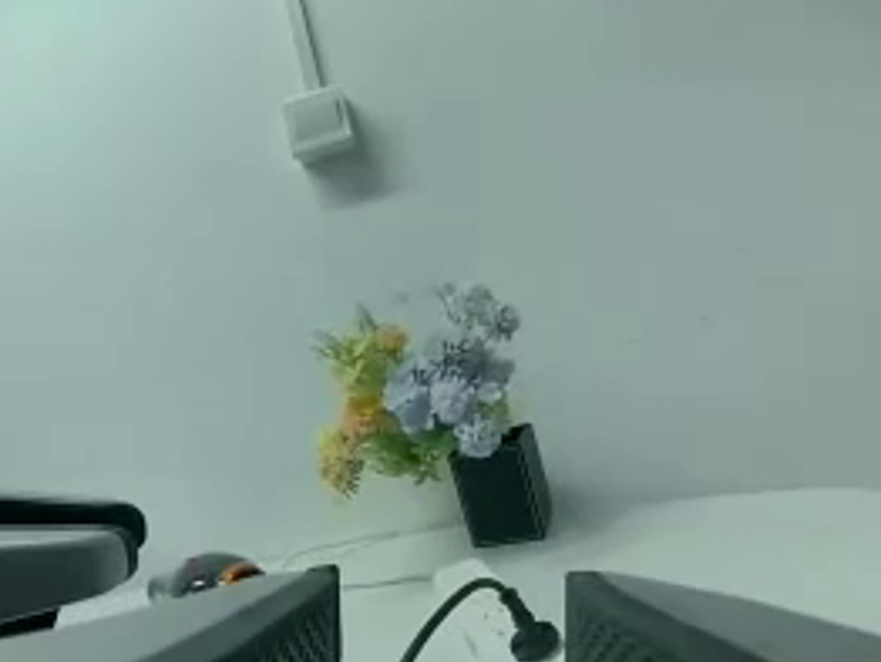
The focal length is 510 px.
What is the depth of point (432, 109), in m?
0.712
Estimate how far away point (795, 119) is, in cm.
68.1
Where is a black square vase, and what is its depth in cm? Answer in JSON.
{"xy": [506, 499], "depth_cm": 56.8}
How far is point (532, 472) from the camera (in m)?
0.576
